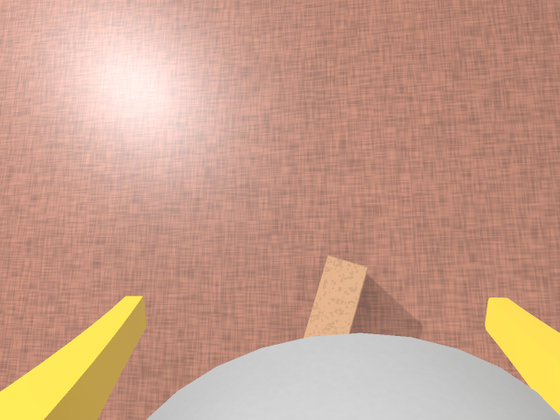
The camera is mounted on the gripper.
depth of pixel (125,18) (millimetres) ... 534
depth of the box @ (336,298) (millimetres) ... 370
depth of pixel (136,76) (millimetres) ... 516
